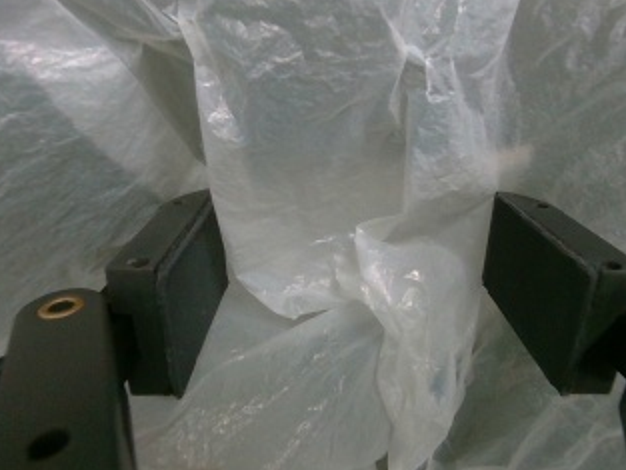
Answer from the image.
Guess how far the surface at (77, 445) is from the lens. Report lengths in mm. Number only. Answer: 50
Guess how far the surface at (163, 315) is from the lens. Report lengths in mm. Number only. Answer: 76
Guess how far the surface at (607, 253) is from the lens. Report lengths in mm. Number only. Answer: 77
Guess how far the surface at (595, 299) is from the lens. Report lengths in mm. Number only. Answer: 72
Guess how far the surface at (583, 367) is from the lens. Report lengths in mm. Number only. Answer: 77
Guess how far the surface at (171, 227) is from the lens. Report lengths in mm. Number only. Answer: 89
